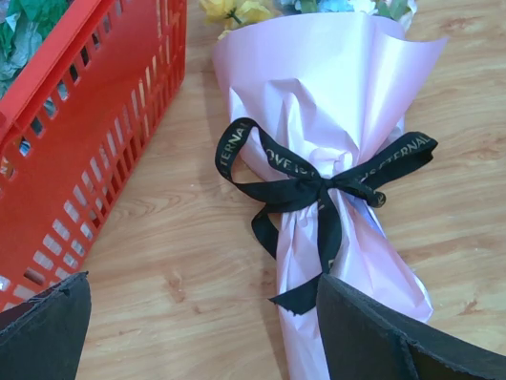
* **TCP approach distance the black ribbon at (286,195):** 18.3 cm
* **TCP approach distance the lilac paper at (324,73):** 26.3 cm
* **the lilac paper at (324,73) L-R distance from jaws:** Right by 10.6 cm
